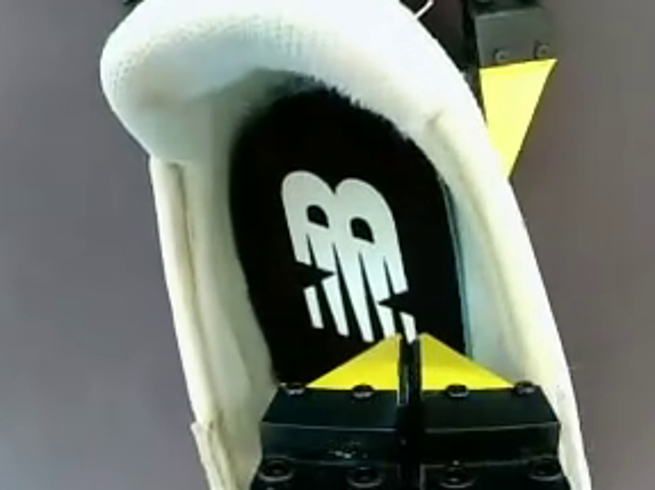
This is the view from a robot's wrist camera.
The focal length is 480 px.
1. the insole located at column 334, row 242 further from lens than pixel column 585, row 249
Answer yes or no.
No
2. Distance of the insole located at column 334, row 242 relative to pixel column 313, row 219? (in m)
0.008m
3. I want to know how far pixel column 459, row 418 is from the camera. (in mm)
80mm
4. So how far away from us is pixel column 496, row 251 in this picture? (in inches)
3.1in
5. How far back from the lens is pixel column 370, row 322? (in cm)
13.2cm
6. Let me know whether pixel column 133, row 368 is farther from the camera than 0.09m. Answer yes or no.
Yes
